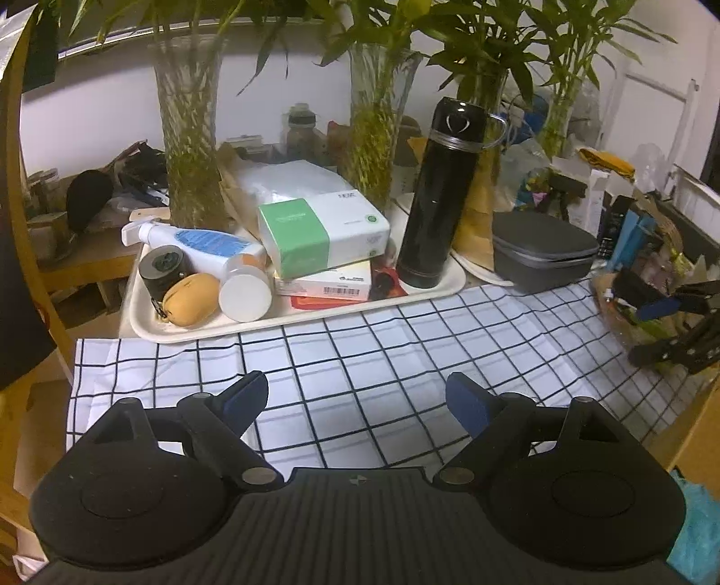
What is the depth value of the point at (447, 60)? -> about 39 cm
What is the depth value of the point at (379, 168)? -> about 46 cm
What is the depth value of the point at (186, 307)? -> about 31 cm
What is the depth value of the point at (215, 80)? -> about 33 cm
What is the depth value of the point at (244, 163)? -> about 47 cm
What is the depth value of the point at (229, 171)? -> about 43 cm
